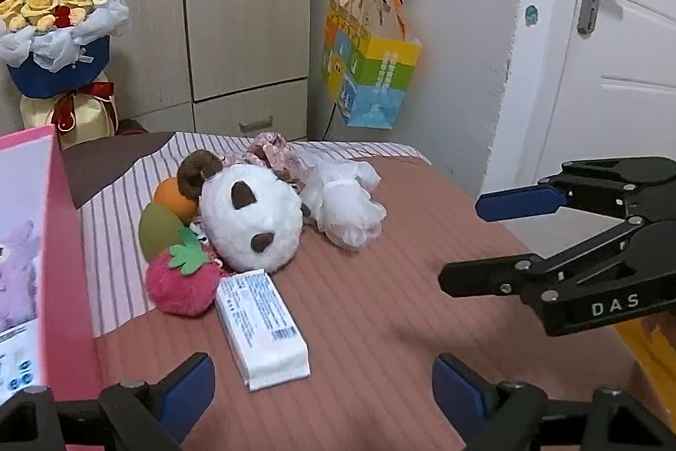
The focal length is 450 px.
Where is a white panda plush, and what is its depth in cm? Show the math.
Pixel: (253, 220)
Edges: (251, 165), (251, 269)
Apparent span = 269 - 165 = 104 px
True span ~ 7.7 cm
Distance from the camera = focal length * true span / apparent span = 450 * 7.7 / 104 = 33.3 cm
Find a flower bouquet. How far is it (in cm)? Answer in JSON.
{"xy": [50, 31], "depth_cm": 55.0}
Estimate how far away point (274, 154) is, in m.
0.38
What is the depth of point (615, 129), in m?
0.84
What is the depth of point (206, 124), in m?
1.11
